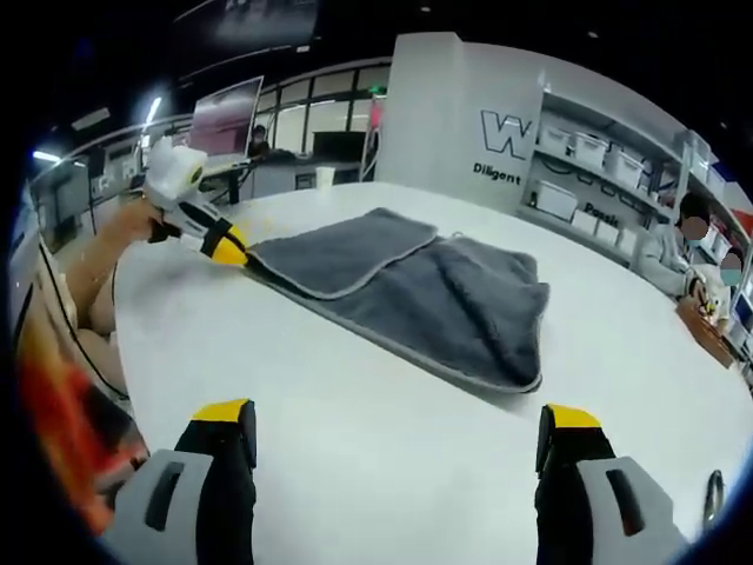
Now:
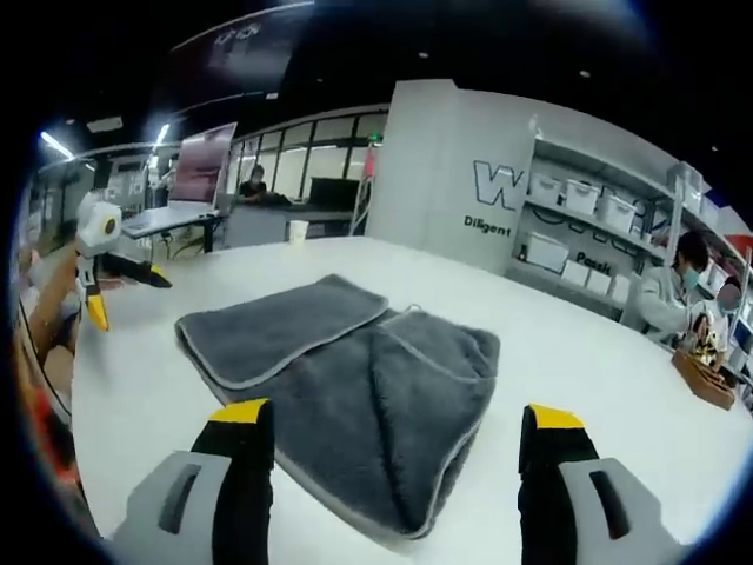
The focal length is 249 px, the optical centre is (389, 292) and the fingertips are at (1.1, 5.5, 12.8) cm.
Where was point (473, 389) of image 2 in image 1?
[530, 290]
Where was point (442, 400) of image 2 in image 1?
[512, 297]
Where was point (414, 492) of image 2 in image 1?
[518, 358]
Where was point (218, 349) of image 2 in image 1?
[298, 268]
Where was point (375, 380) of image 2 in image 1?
[454, 282]
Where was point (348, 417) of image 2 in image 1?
[440, 310]
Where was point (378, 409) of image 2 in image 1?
[463, 303]
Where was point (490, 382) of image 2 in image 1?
[543, 284]
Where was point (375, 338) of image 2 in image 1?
[441, 253]
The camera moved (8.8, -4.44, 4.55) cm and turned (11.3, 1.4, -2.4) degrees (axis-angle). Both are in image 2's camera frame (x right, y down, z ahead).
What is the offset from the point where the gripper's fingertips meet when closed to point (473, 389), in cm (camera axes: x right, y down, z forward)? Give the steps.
In image 1: (530, 290)
Lens distortion: too large to triangulate
Depth by eye ≈ 25.3 cm
Right of the camera ≈ 9.4 cm
Down from the camera ≈ 10.7 cm
From the fingertips = (right, down, depth) − fingertips = (9.4, 10.7, 25.3) − (1.1, 5.5, 12.8) = (8.3, 5.2, 12.5) cm
Between the fingers? no
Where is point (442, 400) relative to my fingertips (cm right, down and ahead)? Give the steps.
In image 1: (512, 297)
Lens distortion: too large to triangulate
Depth by eye ≈ 23.7 cm
Right of the camera ≈ 5.5 cm
Down from the camera ≈ 11.2 cm
From the fingertips = (right, down, depth) − fingertips = (5.5, 11.2, 23.7) − (1.1, 5.5, 12.8) = (4.4, 5.7, 10.9) cm
Between the fingers? no
